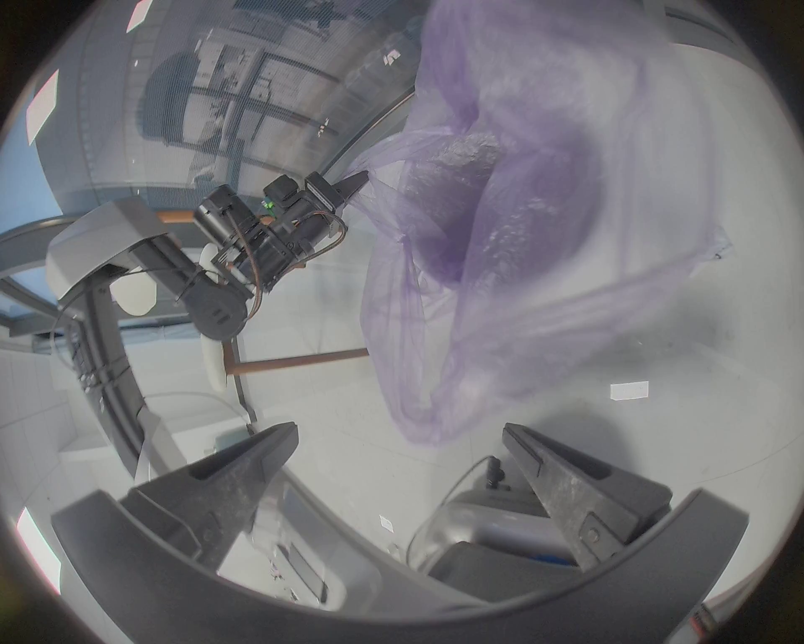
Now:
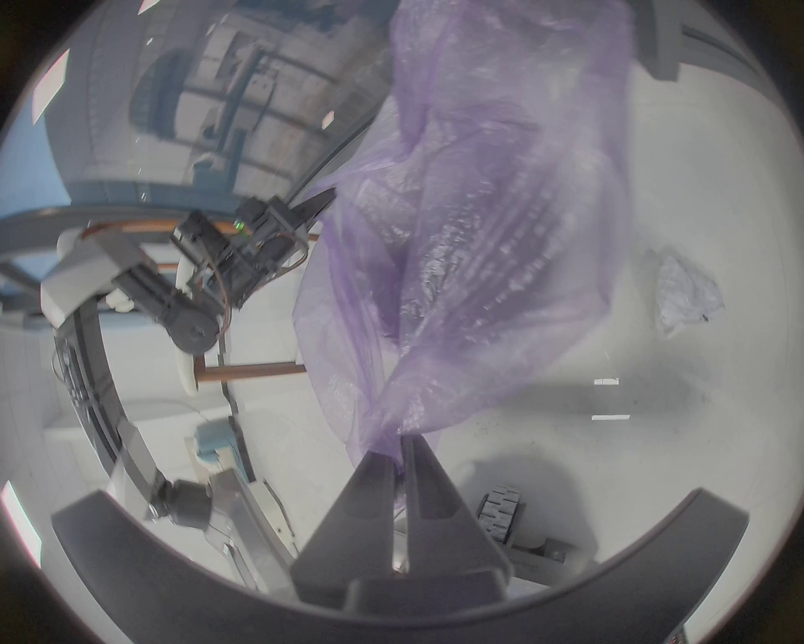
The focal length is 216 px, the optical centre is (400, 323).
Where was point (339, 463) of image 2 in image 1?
[372, 455]
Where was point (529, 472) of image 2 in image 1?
[579, 431]
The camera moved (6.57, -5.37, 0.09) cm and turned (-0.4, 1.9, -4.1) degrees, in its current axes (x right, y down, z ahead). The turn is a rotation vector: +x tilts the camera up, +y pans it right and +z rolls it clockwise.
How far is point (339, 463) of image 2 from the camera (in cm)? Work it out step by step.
In image 1: (372, 455)
Lens distortion: too large to triangulate
Estimated depth ≈ 68.2 cm
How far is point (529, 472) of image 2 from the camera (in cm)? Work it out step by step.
In image 1: (579, 431)
Lens distortion: too large to triangulate
Estimated depth ≈ 30.7 cm
